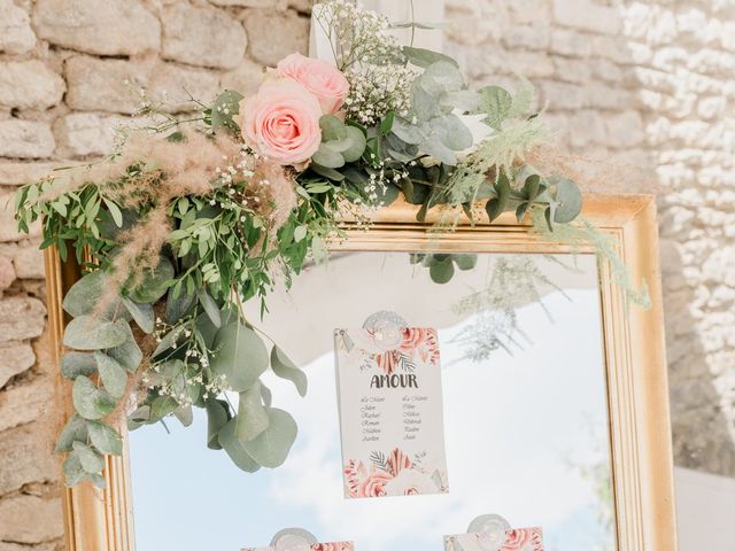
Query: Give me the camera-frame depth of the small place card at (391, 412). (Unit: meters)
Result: 1.29 m, roughly.
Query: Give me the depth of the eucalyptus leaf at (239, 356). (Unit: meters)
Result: The camera is 1.17 m from the eucalyptus leaf at (239, 356).
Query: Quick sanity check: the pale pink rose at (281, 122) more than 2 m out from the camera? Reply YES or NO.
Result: NO
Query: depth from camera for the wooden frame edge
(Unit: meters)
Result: Around 1.38 m.
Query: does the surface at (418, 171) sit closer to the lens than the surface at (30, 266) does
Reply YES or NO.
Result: YES
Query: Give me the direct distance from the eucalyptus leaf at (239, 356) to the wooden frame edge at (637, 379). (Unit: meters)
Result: Around 0.44 m.
